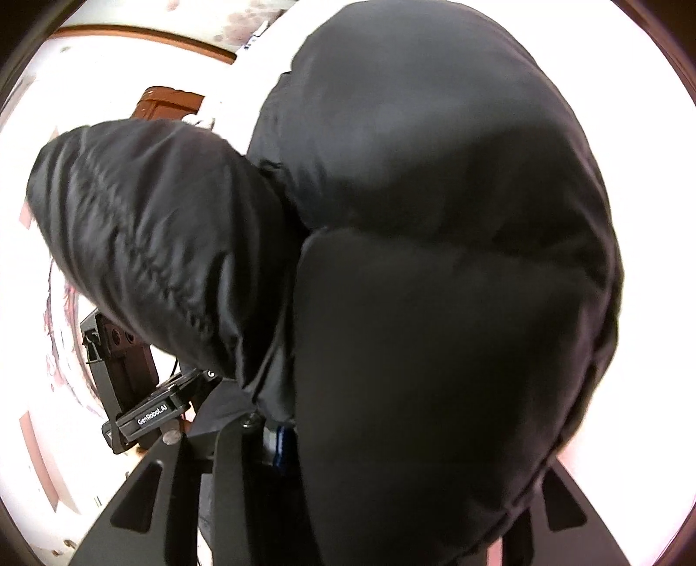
How far are point (171, 107) and point (244, 114) from each other (centimeters)? Number only. 159.1
Let me know the depth of point (171, 107). In centimeters, please. Number only. 125.3
depth of point (256, 87)
In centimeters, please. Number only. 51.2
Distance, point (256, 87) to point (257, 90) (centimeters)? Number only. 3.1
